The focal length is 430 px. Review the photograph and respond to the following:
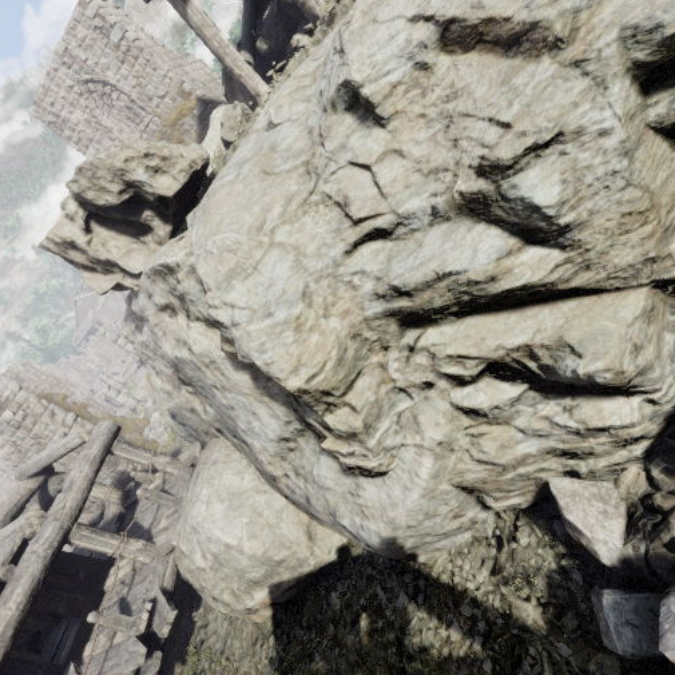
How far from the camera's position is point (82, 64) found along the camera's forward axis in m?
17.8

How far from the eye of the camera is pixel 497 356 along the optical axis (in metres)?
4.58

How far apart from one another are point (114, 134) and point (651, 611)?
23.9m

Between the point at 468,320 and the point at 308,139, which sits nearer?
the point at 468,320

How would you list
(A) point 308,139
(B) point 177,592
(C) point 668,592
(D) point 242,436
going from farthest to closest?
(B) point 177,592 → (D) point 242,436 → (A) point 308,139 → (C) point 668,592

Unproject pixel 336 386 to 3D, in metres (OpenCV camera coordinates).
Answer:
(-0.04, 0.59, 5.14)

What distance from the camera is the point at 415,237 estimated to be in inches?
181

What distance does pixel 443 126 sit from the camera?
424cm

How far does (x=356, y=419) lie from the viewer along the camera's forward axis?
5250 mm

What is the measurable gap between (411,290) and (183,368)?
5.24 m

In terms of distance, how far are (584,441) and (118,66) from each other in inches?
877

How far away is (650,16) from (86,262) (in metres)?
9.12

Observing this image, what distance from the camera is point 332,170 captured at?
196 inches

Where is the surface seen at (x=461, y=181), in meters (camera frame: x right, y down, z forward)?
(1.16, -1.48, 4.11)

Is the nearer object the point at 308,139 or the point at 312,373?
the point at 312,373

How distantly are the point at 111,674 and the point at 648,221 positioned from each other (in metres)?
10.4

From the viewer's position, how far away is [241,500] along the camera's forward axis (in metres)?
8.09

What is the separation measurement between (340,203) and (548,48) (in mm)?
2307

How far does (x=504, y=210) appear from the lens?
405 cm

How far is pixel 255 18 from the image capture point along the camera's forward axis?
9.42 m

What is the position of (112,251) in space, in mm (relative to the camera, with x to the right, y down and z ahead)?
(-4405, -1674, 7999)

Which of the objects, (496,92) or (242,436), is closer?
(496,92)

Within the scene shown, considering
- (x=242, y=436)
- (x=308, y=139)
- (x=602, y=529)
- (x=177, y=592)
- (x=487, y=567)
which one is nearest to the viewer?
(x=602, y=529)
